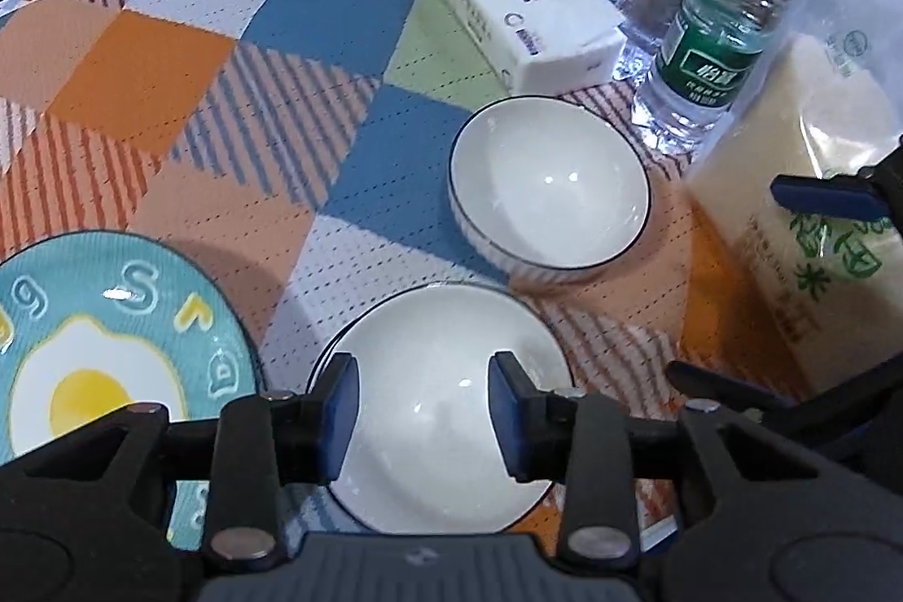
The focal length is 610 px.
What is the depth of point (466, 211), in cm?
34.0
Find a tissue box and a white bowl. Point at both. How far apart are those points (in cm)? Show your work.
Tissue box: at (542, 25), depth ≈ 41.0 cm
White bowl: at (547, 187), depth ≈ 37.9 cm
Offset across the image ≈ 11.8 cm
Depth offset = 41.0 - 37.9 = 3.1 cm
Straight-line distance = √(offset across the image² + depth offset²) = √(11.8² + 3.1²) = 12.2 cm
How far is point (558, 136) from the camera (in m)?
0.37
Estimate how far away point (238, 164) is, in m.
0.39
